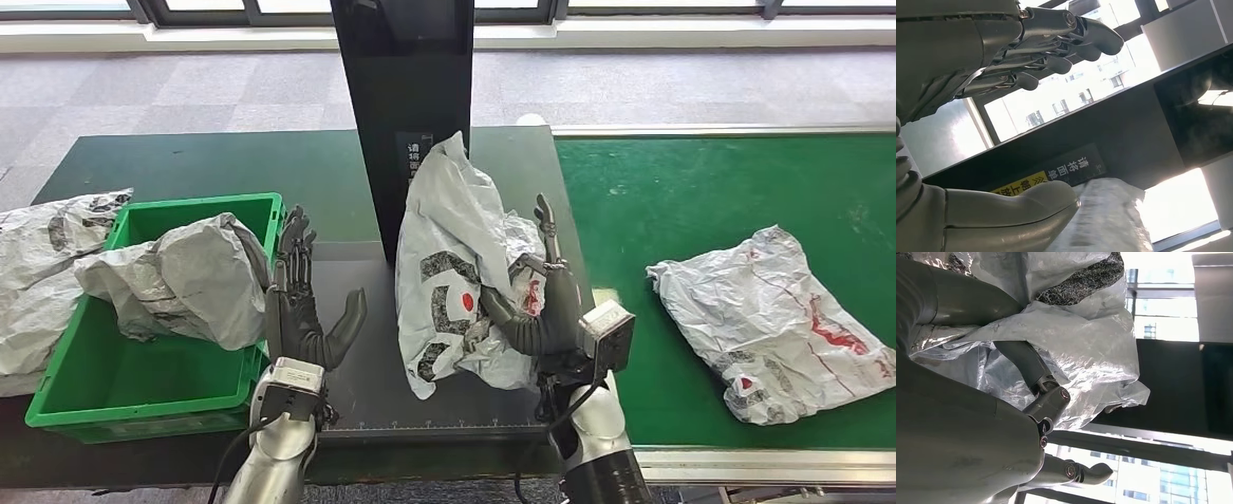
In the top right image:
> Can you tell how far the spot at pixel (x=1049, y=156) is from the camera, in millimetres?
313 millimetres
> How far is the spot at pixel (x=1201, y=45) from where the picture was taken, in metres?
1.865 metres
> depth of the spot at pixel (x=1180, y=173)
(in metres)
0.308 metres
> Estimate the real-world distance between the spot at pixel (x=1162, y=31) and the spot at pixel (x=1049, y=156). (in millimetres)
1966 millimetres
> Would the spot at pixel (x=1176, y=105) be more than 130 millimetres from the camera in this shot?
yes
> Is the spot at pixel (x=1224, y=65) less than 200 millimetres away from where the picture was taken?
no
